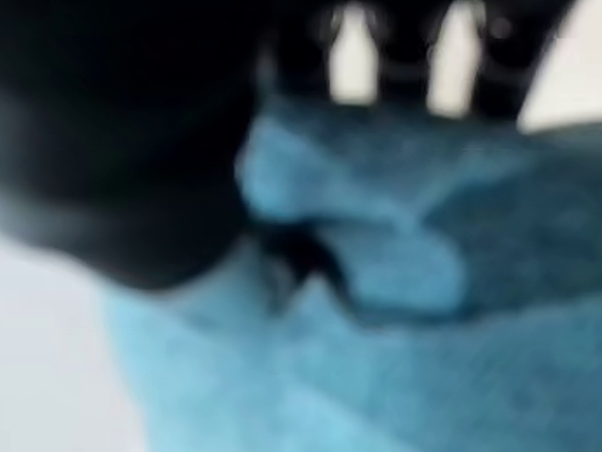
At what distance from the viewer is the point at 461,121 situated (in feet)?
0.305

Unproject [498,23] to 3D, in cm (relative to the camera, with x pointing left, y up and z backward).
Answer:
(-3.7, 3.8, -10.4)

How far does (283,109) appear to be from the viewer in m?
0.103

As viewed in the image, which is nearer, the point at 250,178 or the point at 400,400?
the point at 400,400

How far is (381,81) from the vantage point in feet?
0.383

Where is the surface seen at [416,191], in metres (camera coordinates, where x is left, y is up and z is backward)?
(-0.017, 0.005, -0.082)

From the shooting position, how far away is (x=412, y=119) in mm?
95

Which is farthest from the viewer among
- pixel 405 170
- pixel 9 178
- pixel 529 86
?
pixel 529 86

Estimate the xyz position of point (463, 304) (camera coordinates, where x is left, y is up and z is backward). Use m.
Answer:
(-0.023, -0.011, -0.075)

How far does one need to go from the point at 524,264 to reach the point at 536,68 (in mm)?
54

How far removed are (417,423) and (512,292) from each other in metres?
0.022

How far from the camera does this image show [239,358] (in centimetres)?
8.5

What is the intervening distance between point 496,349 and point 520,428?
0.011 meters

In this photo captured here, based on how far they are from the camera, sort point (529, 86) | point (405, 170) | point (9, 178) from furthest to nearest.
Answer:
point (529, 86)
point (405, 170)
point (9, 178)

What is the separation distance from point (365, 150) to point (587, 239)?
0.121ft

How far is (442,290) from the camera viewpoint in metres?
0.076

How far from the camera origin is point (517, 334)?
2.81 inches

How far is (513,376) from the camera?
0.071 meters

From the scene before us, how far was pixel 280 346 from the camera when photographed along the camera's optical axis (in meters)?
0.084

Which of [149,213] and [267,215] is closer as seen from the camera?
[149,213]

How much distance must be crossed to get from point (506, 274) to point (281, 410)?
39mm

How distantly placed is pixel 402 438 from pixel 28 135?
57mm
